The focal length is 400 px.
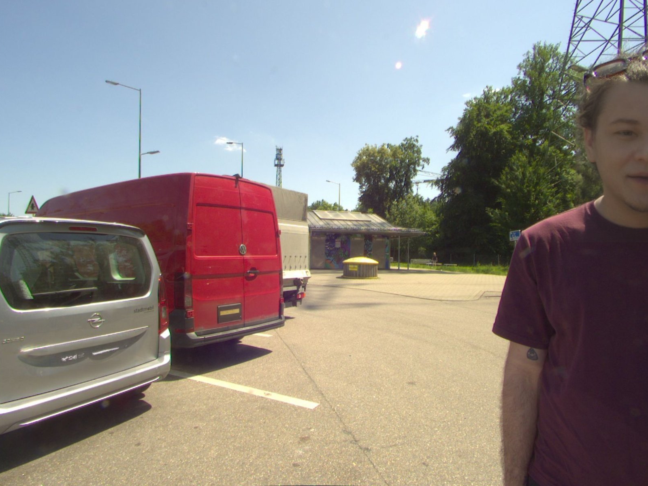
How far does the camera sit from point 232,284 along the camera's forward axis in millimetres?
5310

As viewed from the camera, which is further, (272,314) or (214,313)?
(272,314)

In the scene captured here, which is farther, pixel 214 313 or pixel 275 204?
pixel 275 204

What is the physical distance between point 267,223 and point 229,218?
742 mm

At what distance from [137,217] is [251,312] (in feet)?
6.65

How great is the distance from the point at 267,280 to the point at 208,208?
1393 mm

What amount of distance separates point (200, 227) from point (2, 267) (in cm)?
238

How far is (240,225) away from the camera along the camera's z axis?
5.50 m

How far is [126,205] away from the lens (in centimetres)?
559

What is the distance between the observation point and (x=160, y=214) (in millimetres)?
5157

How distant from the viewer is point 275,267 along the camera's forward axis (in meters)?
6.08

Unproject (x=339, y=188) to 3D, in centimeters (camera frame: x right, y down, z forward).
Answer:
(244, -836, 6337)

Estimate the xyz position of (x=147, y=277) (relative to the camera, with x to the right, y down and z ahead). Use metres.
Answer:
(-1.68, 0.31, 3.70)

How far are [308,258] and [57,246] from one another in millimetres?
6634

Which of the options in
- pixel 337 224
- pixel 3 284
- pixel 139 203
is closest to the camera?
pixel 3 284

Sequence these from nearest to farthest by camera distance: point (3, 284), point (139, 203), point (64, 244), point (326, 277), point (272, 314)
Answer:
point (3, 284), point (64, 244), point (139, 203), point (272, 314), point (326, 277)

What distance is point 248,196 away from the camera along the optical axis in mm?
5677

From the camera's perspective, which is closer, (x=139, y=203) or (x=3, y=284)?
(x=3, y=284)

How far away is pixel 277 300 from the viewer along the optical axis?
19.9ft

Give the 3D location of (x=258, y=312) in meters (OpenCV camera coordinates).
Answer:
(-0.95, 0.96, 5.69)

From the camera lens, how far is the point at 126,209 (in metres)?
5.62

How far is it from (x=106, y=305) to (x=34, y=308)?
56 centimetres

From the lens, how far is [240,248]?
17.9 feet
